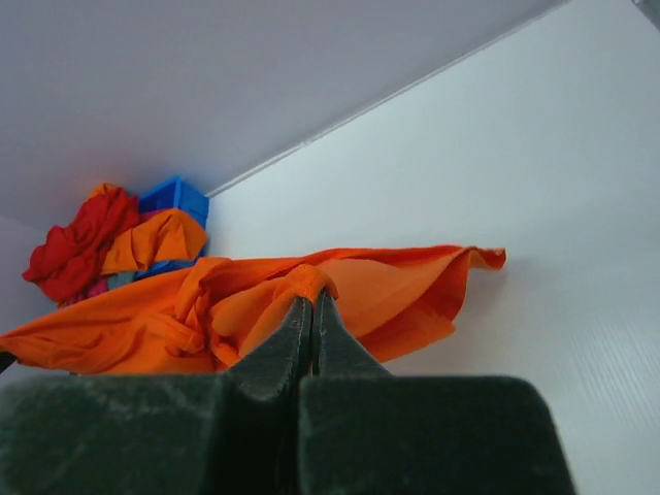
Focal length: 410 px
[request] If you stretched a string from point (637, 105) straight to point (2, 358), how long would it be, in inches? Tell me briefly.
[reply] distance from point (637, 105) to point (2, 358) is roughly 31.6 inches
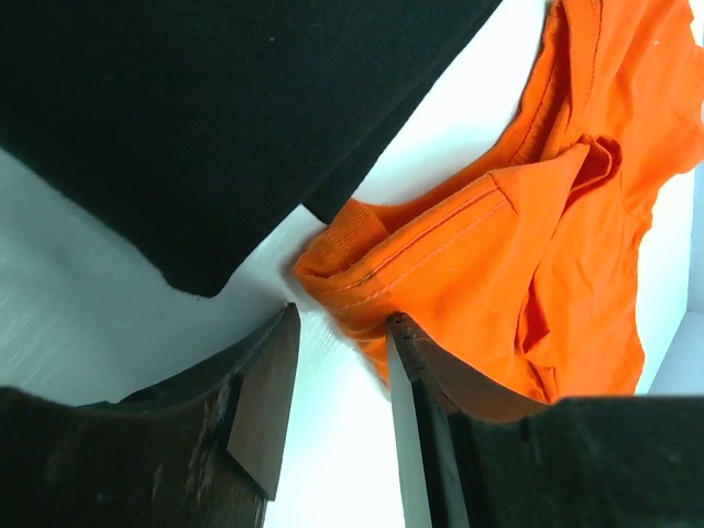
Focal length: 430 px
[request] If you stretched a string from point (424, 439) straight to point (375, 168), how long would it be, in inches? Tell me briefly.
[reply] distance from point (424, 439) to point (375, 168) is roughly 4.3 inches
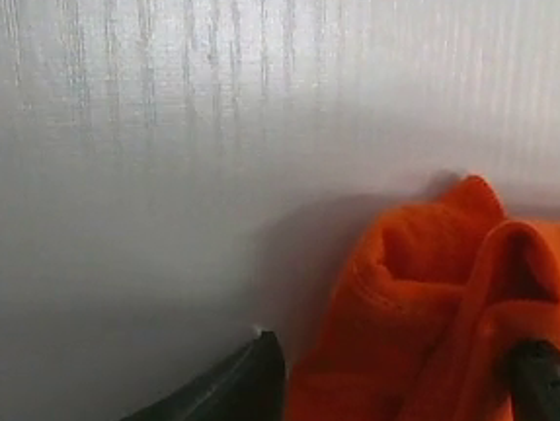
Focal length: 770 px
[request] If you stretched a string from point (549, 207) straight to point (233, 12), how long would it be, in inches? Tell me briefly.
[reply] distance from point (549, 207) to point (233, 12) is roughly 3.7 inches
